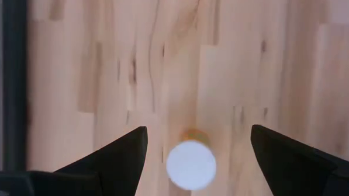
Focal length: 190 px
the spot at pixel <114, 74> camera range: 24 centimeters
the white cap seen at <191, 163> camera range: 16 centimeters
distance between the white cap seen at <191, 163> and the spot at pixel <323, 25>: 21 centimeters
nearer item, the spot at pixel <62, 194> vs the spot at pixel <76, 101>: The spot at pixel <62, 194>
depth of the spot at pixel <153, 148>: 24 centimeters
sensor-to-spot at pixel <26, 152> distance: 26 centimeters
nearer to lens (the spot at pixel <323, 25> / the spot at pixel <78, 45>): The spot at pixel <323, 25>
